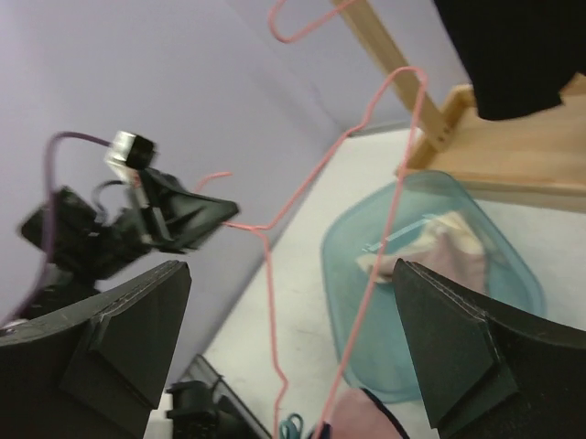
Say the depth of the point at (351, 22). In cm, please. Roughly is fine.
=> approx. 57 cm
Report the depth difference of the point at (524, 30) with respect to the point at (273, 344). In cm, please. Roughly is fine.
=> approx. -29 cm
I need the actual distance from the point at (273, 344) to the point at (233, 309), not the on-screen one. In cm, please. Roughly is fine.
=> approx. 25 cm
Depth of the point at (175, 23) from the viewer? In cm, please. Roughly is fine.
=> approx. 79 cm
